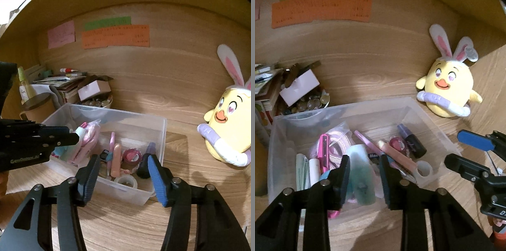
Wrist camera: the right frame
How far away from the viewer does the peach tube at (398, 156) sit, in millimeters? 199 mm.
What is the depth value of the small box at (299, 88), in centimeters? 17.9 cm.
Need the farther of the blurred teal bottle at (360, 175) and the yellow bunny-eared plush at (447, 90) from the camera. The yellow bunny-eared plush.
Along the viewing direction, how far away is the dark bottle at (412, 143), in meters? 0.235 m.
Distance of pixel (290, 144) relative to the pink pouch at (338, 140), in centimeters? 9.4 cm.
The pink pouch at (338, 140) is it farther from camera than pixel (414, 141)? No.
